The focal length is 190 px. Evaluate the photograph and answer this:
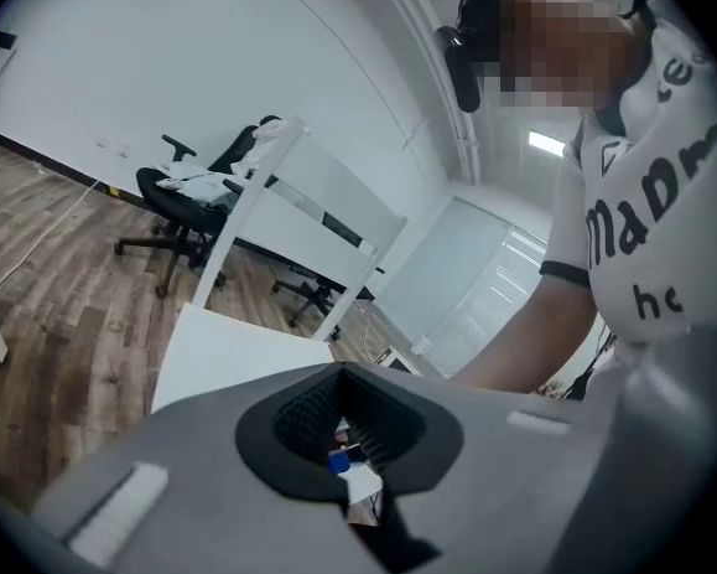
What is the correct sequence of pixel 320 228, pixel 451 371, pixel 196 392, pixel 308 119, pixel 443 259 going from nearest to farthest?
pixel 196 392 → pixel 320 228 → pixel 308 119 → pixel 451 371 → pixel 443 259

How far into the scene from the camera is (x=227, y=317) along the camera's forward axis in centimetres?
35.5

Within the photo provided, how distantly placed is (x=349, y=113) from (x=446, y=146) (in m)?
1.88

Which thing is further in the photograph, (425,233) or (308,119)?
(425,233)

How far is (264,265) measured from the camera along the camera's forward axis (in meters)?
1.66

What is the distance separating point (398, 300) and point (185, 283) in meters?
2.73

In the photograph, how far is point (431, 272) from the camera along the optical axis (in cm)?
280.3

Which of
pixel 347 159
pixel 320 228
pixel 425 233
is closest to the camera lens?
pixel 320 228

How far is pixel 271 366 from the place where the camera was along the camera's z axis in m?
0.35

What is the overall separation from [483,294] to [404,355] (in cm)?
136.2

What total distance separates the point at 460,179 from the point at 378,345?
120.09 inches

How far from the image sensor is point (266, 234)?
0.32 meters

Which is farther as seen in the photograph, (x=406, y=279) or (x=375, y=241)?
(x=406, y=279)

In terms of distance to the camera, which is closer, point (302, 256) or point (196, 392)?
point (196, 392)

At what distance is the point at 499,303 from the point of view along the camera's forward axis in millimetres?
2205

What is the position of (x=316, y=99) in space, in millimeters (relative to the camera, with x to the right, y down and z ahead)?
(-328, -1609, 1130)

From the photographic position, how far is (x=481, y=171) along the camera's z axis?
258.9cm

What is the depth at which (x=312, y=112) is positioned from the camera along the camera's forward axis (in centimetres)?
118.9

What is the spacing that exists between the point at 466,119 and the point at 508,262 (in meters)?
1.90

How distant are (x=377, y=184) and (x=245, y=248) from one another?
1.66 metres

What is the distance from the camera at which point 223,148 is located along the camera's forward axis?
97.9 cm

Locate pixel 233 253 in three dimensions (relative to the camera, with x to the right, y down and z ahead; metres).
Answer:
(-1.099, -0.283, 1.415)

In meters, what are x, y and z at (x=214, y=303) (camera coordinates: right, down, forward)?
(-0.795, 0.104, 0.870)
